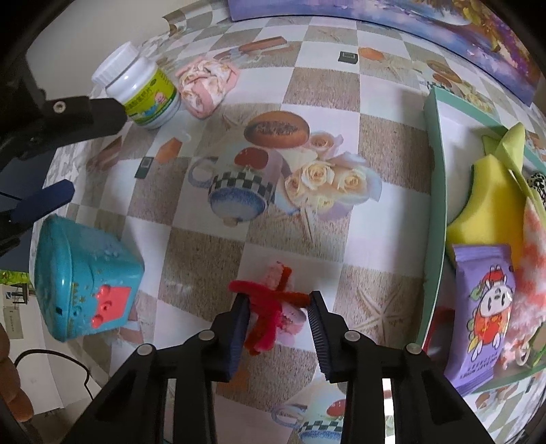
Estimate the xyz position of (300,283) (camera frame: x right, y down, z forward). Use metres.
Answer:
(0.015, 0.027, 0.129)

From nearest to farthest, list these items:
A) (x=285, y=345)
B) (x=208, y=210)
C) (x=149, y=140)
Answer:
(x=285, y=345) → (x=208, y=210) → (x=149, y=140)

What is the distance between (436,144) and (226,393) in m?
0.237

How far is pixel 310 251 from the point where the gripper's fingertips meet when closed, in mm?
36

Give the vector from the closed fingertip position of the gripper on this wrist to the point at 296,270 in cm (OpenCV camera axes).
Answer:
(1.1, -1.7, 0.2)

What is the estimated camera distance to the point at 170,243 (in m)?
0.151

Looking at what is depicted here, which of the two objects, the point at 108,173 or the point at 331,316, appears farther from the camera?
the point at 108,173

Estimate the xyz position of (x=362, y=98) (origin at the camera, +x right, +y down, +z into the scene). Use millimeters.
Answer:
(74, -122, 139)

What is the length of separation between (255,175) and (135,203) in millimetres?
122

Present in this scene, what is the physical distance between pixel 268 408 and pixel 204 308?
9.0 centimetres

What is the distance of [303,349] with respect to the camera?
0.401 feet

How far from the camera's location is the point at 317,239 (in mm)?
131

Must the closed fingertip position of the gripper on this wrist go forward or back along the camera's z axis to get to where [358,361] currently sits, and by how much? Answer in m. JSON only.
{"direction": "back", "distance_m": 0.068}

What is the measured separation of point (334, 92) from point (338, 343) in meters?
0.185

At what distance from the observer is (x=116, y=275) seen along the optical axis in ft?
0.387

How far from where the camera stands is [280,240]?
135 mm

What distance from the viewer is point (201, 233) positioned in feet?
0.481

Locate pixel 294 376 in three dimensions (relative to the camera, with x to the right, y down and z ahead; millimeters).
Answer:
(12, 93, 120)

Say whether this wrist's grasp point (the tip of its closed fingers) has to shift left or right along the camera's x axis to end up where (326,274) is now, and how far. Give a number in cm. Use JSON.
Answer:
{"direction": "right", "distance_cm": 3.0}

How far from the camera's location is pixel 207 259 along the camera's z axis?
0.143m

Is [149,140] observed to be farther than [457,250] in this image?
Yes

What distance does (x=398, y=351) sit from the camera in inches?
2.60

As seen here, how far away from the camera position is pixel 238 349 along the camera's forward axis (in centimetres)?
8.0

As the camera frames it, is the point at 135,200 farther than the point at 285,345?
Yes

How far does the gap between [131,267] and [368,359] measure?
0.169 meters

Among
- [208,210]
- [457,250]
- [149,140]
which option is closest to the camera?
[457,250]

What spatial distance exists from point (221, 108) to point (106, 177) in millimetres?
163
